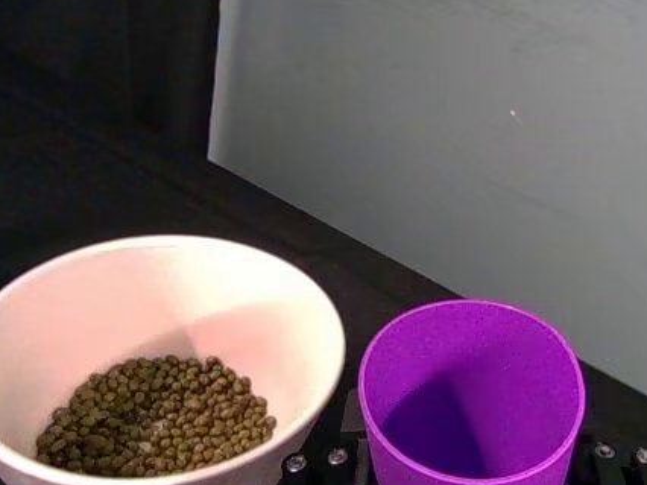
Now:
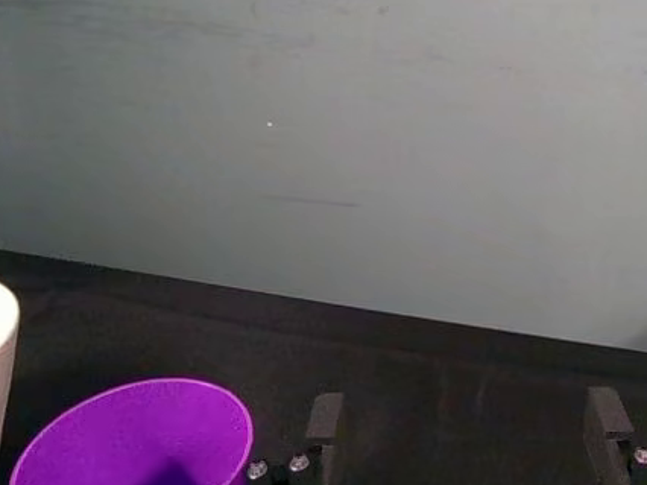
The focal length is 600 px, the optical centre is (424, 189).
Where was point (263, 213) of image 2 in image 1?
[478, 196]
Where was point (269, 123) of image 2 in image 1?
[513, 112]
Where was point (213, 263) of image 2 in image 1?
[414, 227]
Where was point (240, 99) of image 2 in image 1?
[492, 80]
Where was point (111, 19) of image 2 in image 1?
out of view
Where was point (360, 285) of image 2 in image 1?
[553, 295]
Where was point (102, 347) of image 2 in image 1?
[359, 338]
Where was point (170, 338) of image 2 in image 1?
hidden
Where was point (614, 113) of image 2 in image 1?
out of view
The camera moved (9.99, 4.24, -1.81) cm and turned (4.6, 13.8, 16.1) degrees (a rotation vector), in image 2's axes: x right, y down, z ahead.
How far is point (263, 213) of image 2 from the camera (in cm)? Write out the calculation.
Same point in image 1: (478, 196)
Lens distortion: small
With the camera's turn undone = (478, 196) rotated by (-4.6, -13.8, -16.1) degrees = (341, 249)
Disparity in x = 341 - 263 = 78 px
Pixels from centre = 341 - 424 = -83 px
Depth = (focal length × move right - pixels from centre × move ahead) / disparity = (600 × 9.99 - (-83) × (-1.81)) / 78 = (5994 - 150.23) / 78 = 5843.77 / 78 = 74.9 cm
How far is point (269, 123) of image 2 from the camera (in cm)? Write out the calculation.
Same point in image 1: (513, 112)
Lens distortion: small
With the camera's turn undone = (513, 112) rotated by (-4.6, -13.8, -16.1) degrees = (351, 159)
Disparity in x = 351 - 269 = 82 px
Pixels from centre = 351 - 424 = -73 px
Depth = (focal length × move right - pixels from centre × move ahead) / disparity = (600 × 9.99 - (-73) × (-1.81)) / 82 = (5994 - 132.13) / 82 = 5861.87 / 82 = 71.5 cm
